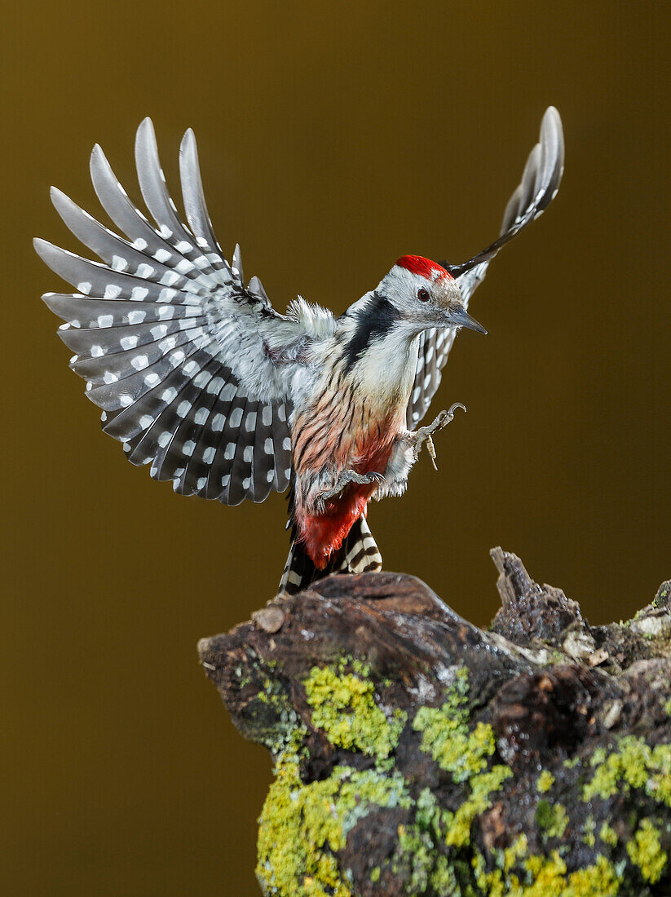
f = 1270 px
**Question:** Tell me the distance from the viewpoint to the woodpecker.
**Answer:** 59 cm

**Question:** Tell me the distance from the viewpoint to the spot at pixel (330, 371).
**Answer:** 59 cm

**Question:** Tell me the distance from the viewpoint to the spot at pixel (411, 648).
**Answer:** 47 cm

**Question:** Tell me the distance from the viewpoint to the spot at pixel (122, 258).
**Answer:** 54 cm

**Question:** Tell me the distance from the viewpoint to the spot at pixel (353, 439).
**Answer:** 58 cm

**Question:** Distance from the woodpecker at (265, 361) to the spot at pixel (411, 648)?
**Answer:** 17 cm

**Question:** Tell me how far it is between the spot at pixel (330, 371) and the spot at pixel (122, 258).
**Answer:** 11 cm

